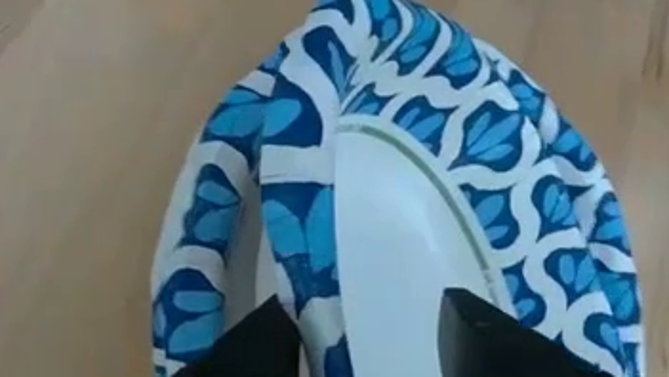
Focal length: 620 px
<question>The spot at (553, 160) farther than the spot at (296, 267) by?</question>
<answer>119 millimeters</answer>
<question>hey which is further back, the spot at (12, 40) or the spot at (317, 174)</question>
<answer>the spot at (12, 40)</answer>
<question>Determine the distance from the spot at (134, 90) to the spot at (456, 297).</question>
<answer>135 millimeters</answer>
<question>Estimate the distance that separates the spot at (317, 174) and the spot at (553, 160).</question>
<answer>134 millimeters</answer>
